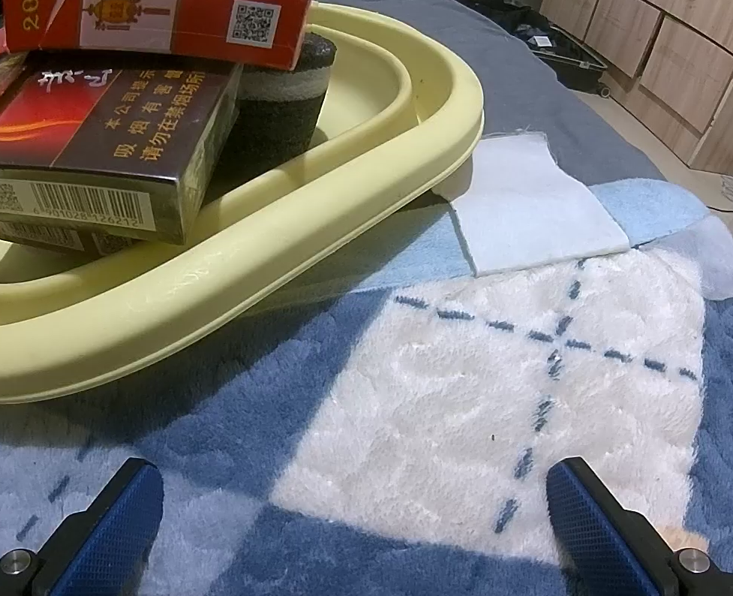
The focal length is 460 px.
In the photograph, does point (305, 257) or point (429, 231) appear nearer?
point (305, 257)

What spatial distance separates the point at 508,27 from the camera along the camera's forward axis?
1516 millimetres

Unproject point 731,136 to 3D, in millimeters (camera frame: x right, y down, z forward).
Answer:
(1361, -626, 1284)

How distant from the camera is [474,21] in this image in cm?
36.5

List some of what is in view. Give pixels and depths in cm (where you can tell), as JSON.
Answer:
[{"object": "white cloth", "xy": [538, 200], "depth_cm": 18.8}, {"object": "basin", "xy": [215, 284], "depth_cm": 10.2}, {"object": "red box", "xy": [162, 17]}, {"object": "dark box", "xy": [87, 148]}]

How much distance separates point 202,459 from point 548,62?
179.3 centimetres

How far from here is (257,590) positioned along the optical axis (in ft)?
0.31

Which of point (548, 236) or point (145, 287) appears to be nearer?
point (145, 287)

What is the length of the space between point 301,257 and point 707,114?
176.2cm

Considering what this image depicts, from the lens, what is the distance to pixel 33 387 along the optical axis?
0.09 metres

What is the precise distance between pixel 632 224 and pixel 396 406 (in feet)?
0.46

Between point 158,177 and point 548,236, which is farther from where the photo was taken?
point 548,236

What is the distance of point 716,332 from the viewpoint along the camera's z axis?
0.492 ft

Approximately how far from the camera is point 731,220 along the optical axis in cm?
119.7

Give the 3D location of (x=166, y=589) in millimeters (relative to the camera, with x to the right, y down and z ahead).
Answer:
(-49, 71, 91)

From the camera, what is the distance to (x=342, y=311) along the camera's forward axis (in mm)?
145

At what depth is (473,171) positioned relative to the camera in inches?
7.90

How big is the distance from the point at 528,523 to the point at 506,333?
6.0 centimetres
